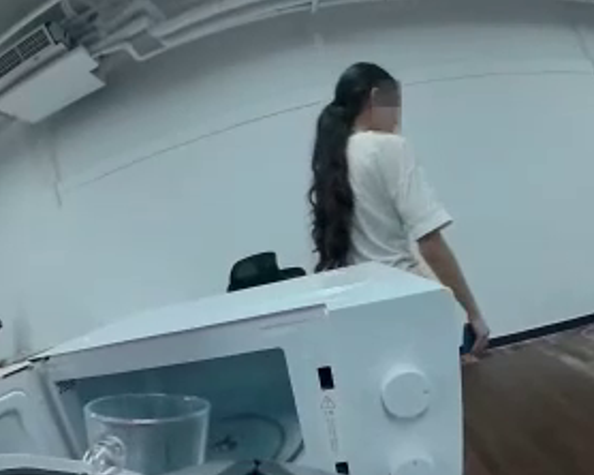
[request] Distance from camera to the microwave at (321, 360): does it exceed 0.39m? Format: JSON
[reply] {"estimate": false}
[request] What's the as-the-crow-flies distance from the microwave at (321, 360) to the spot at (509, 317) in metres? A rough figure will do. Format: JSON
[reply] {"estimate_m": 2.7}
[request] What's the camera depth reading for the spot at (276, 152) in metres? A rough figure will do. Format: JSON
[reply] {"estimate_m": 2.5}
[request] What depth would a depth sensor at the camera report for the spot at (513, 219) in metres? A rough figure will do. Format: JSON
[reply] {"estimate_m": 2.3}
